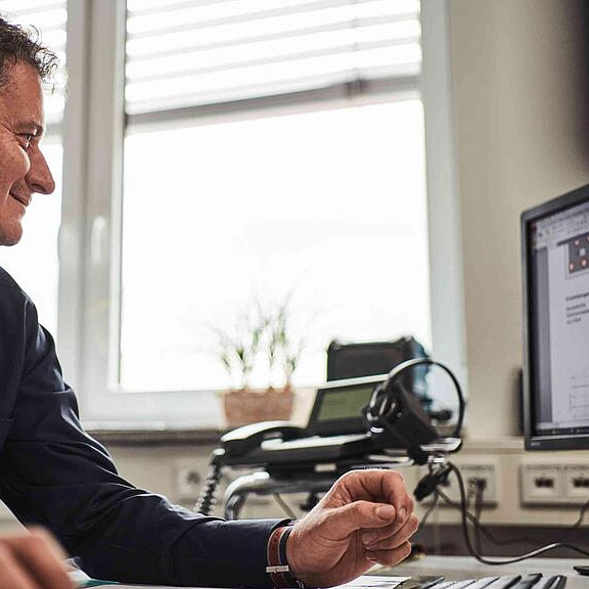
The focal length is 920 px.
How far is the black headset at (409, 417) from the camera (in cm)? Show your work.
Endpoints: (418, 358), (418, 464)
Physical size: about 15.1 cm
Size in the image = 464 - 358 = 106 px
Depth = focal length * physical size / size in the image = 920 * 15.1 / 106 = 131.1 cm
